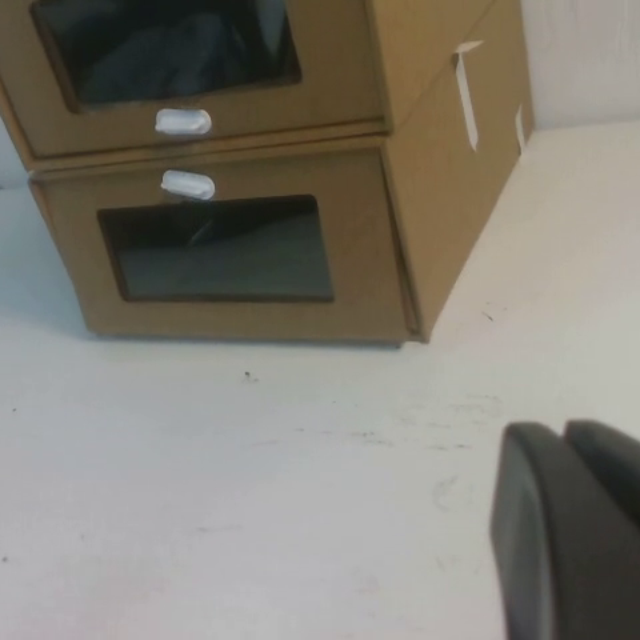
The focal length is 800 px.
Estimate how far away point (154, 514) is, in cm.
46.4
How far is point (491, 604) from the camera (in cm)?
35.1
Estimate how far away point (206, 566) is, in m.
0.417
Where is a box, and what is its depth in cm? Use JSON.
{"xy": [331, 239], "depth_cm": 51.5}
